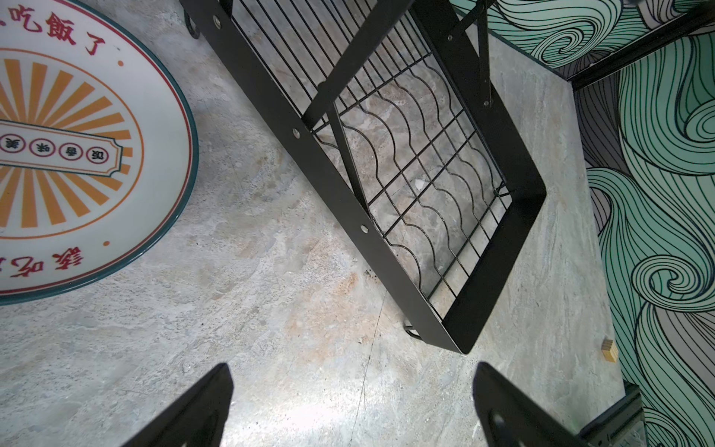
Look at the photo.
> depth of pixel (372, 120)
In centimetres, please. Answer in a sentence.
The camera sees pixel (372, 120) at a depth of 29.5cm.
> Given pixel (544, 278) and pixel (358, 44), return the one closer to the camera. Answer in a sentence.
Weighing pixel (544, 278) against pixel (358, 44) for camera distance, the nearer is pixel (358, 44).
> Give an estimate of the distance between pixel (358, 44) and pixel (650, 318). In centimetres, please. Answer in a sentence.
Pixel (358, 44) and pixel (650, 318) sit about 85.9cm from each other.
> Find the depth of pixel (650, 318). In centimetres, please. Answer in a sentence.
Judging by eye, pixel (650, 318) is 57.5cm from the camera.
